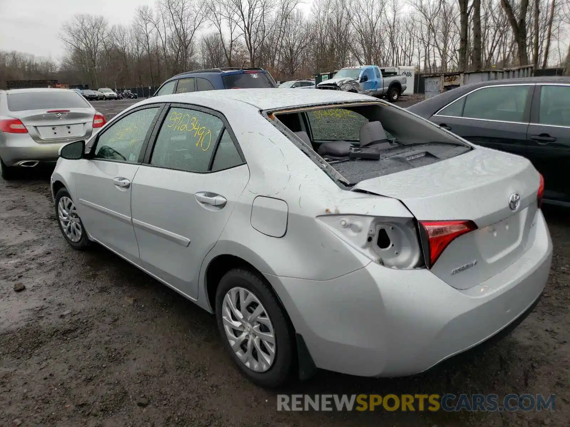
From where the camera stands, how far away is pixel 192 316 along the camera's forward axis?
3.20 m

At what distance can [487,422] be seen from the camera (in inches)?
83.3

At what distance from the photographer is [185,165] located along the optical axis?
270 centimetres

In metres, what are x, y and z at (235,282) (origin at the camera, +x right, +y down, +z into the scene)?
(-0.26, 0.37, 2.33)

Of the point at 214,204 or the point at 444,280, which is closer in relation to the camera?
the point at 444,280

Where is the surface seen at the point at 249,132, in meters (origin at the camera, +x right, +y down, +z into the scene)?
(-0.19, -0.44, 2.36)

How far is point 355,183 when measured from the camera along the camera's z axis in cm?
204

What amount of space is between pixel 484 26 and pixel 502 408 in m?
55.2

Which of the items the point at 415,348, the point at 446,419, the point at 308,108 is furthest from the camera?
the point at 308,108

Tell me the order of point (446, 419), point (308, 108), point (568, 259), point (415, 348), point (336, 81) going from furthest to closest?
point (336, 81) → point (568, 259) → point (308, 108) → point (446, 419) → point (415, 348)

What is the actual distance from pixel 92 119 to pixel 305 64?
151 feet

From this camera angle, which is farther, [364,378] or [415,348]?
[364,378]

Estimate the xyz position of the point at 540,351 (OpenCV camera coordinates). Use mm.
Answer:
(1536, 832, 2625)

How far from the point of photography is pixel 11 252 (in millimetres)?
4566

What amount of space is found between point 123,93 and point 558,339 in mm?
71498

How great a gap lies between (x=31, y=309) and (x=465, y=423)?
3.13 metres

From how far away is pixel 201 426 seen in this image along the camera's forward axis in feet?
7.08

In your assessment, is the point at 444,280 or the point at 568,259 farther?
the point at 568,259

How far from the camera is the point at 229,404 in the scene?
7.56 feet

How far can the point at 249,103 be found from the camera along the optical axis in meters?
2.57

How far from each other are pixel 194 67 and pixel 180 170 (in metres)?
64.4

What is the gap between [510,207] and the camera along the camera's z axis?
208 centimetres

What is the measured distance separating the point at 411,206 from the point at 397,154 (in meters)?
1.00
